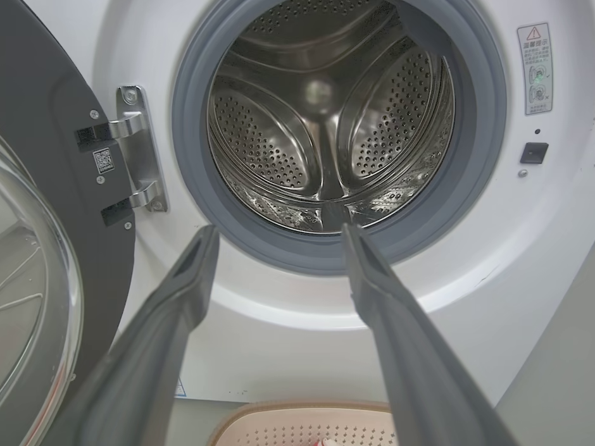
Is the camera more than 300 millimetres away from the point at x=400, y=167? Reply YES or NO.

YES

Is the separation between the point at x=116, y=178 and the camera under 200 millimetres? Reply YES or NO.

NO

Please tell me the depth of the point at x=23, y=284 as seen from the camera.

236 millimetres

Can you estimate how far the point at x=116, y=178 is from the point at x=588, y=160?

464 millimetres

